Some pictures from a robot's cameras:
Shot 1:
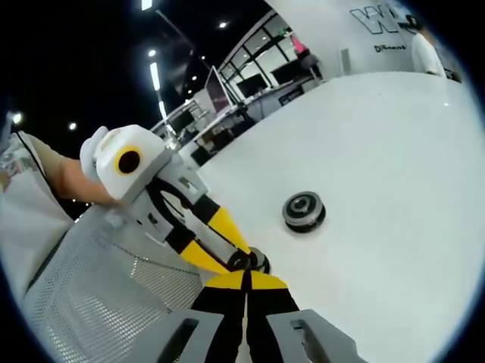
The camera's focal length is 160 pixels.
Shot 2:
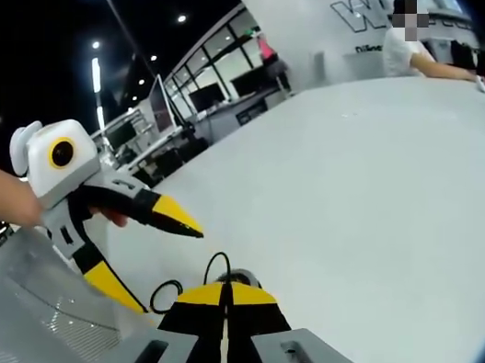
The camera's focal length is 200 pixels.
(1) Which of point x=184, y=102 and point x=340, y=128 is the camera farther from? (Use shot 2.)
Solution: Point x=184, y=102 is more distant.
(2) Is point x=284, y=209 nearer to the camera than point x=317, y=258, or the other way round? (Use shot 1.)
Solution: Closer: point x=317, y=258
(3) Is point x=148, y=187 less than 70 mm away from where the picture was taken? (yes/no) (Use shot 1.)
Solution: No
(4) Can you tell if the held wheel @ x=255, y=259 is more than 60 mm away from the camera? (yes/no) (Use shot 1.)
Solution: Yes
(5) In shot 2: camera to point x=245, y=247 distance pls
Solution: It's about 202 mm away.
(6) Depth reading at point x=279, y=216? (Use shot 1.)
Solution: The depth is 183 mm.
